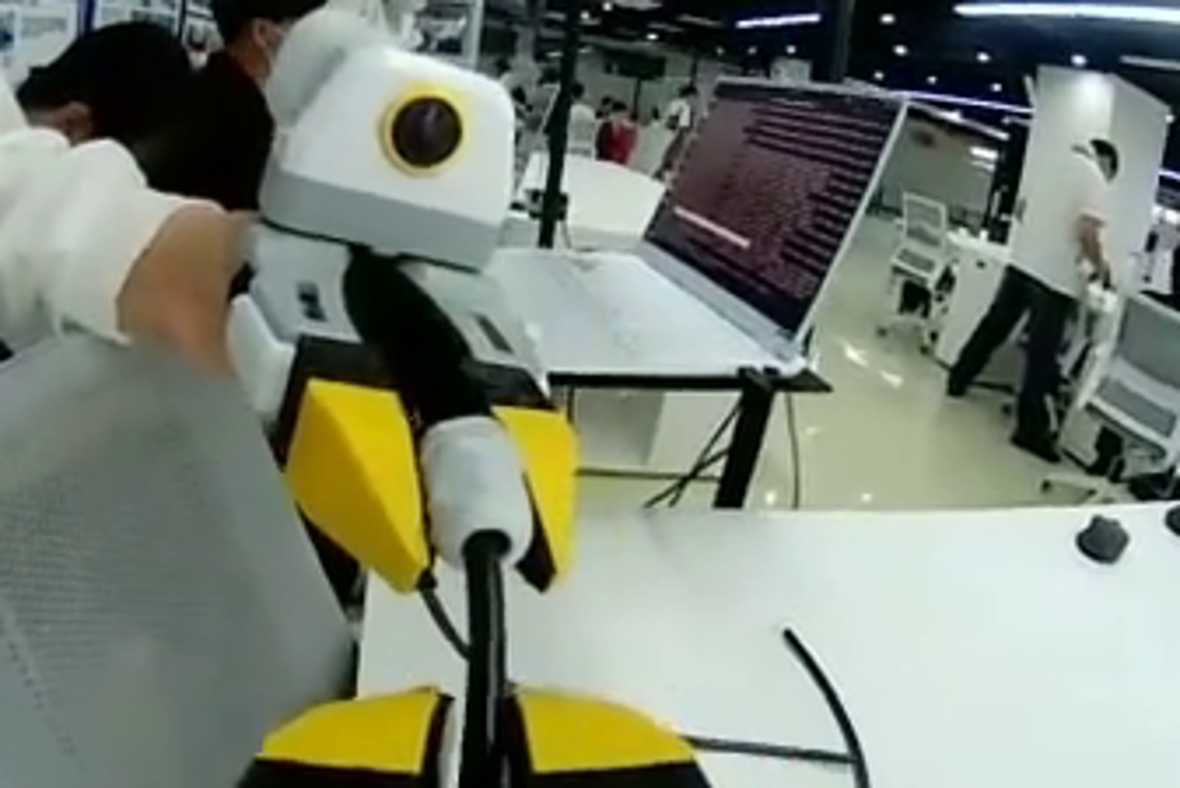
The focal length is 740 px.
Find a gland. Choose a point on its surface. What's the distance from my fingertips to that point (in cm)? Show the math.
Where the fingertips would meet: at (511, 704), depth: about 12.5 cm
Gland: at (474, 485), depth: about 14.4 cm
Forward = object depth - fingertip depth = 14.4 - 12.5 = 1.9 cm
Right of the fingertips: about -0.7 cm
Down from the fingertips: about -3.9 cm
Total distance = sqrt(forward^2 + right^2 + down^2) = sqrt(1.9^2 + (-0.7)^2 + (-3.9)^2) = 4.4 cm
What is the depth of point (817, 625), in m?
0.487
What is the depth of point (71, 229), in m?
0.263
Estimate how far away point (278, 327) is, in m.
0.168
